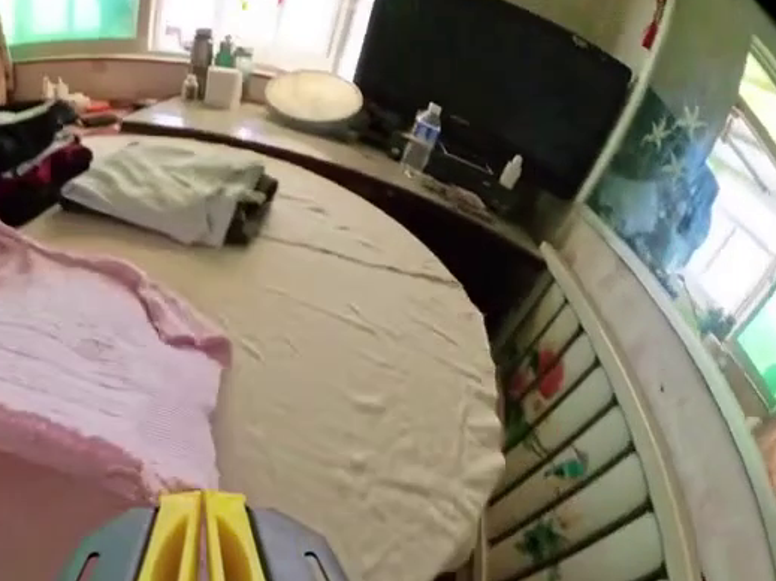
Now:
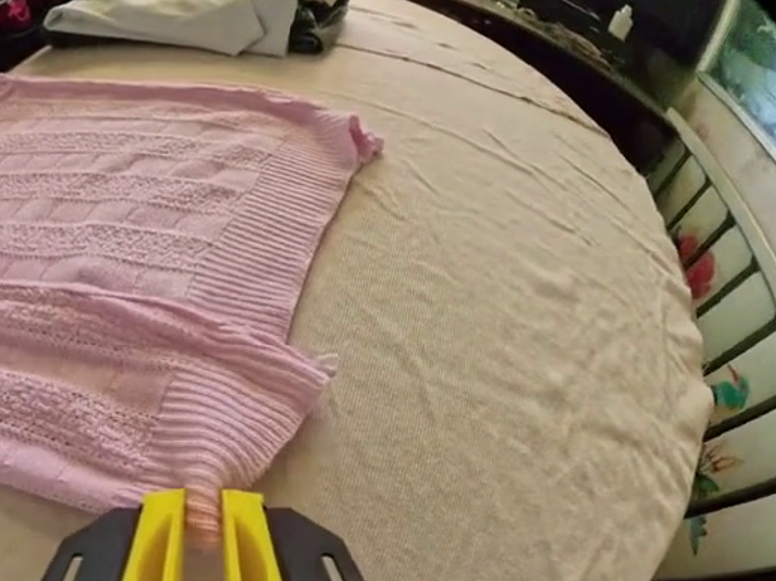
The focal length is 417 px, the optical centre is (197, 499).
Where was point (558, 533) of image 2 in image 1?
[358, 541]
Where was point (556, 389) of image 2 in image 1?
[358, 463]
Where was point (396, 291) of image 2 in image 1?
[262, 413]
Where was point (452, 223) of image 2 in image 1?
[304, 371]
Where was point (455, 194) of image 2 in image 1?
[311, 352]
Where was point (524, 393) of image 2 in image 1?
[335, 466]
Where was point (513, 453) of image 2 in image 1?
[326, 497]
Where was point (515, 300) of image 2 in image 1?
[337, 415]
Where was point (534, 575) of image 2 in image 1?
[342, 562]
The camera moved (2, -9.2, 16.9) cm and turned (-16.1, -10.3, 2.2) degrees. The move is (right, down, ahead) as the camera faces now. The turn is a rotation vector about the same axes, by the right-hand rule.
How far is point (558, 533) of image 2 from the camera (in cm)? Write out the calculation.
In image 1: (358, 541)
Lens distortion: too large to triangulate
Depth ~ 18.3 cm
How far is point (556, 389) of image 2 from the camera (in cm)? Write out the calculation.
In image 1: (358, 463)
Lens distortion: too large to triangulate
Depth ~ 20.0 cm
